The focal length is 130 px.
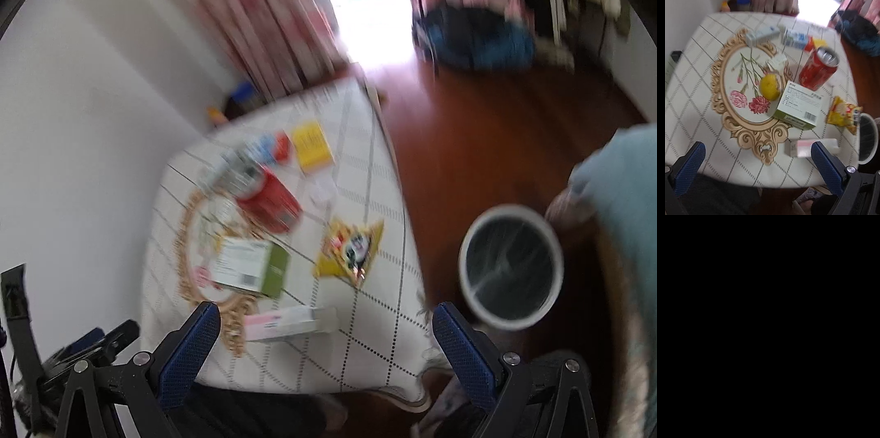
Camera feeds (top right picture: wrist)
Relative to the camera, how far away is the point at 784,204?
1.923 feet

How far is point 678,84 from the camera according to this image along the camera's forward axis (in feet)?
0.893

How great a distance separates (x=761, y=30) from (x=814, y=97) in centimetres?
23.8

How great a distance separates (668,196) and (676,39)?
728 millimetres

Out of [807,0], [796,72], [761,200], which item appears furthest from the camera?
[807,0]

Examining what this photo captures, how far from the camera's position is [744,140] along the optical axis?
26.1cm

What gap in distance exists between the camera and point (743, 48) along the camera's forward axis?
332mm

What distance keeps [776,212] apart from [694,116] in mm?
707

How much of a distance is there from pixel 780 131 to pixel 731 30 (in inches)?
13.67

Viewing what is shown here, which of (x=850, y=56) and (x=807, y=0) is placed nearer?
(x=850, y=56)

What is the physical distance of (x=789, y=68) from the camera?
1.084 feet

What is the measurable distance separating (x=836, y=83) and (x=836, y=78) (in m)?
0.016

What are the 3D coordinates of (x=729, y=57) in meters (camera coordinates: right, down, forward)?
(-0.114, -0.137, 0.317)

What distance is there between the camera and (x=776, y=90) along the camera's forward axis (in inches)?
11.01

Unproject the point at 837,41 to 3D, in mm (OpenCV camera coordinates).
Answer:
(264, -256, 411)

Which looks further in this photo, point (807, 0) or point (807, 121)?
point (807, 0)

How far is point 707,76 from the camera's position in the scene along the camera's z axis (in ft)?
0.956

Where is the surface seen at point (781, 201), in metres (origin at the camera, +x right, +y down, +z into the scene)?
(0.070, 0.539, 0.591)

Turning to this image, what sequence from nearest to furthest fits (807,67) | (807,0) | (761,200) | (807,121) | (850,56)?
(807,121)
(807,67)
(761,200)
(850,56)
(807,0)

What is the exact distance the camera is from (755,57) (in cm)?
32.7

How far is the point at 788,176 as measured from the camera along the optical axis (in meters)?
0.250

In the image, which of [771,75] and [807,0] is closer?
[771,75]

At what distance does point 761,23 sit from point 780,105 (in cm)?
32.5
